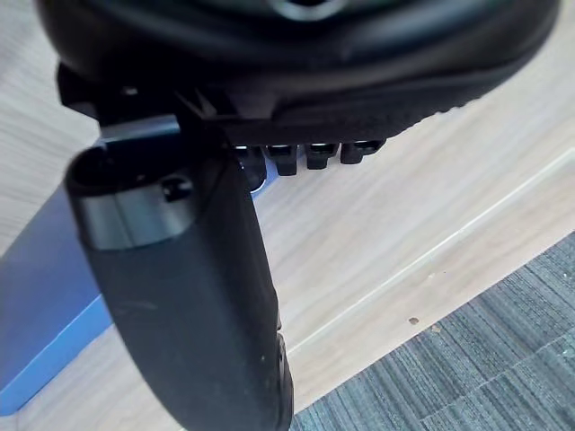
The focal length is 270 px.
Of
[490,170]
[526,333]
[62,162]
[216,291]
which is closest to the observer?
[216,291]

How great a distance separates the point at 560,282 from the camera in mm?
482

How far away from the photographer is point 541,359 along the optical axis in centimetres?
46.0

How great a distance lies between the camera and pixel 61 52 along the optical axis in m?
0.047

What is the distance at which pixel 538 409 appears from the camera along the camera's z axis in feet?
1.444

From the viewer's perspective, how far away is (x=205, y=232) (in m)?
0.055

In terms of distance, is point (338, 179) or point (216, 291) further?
point (338, 179)

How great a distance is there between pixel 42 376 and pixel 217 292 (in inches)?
14.79

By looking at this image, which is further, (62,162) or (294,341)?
(62,162)

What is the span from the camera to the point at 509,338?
0.490 m

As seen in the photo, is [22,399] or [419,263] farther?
[22,399]

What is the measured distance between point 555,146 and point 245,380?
20.7cm

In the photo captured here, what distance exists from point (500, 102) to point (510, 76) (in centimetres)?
15.5

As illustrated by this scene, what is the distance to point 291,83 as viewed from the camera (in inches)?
2.03

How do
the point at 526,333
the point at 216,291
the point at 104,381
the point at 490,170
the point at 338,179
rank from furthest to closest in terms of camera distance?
the point at 526,333, the point at 104,381, the point at 338,179, the point at 490,170, the point at 216,291

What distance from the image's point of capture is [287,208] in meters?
0.221

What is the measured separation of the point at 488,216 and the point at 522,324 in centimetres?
48.3

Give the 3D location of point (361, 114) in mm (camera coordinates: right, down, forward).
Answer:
(16, -24, 62)

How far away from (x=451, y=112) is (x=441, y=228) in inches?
3.22

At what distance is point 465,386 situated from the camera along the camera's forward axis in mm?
496

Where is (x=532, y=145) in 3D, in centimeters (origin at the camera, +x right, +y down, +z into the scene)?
(14.5, -4.6, 16.4)

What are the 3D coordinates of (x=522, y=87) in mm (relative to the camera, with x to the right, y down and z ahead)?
(147, -85, 173)
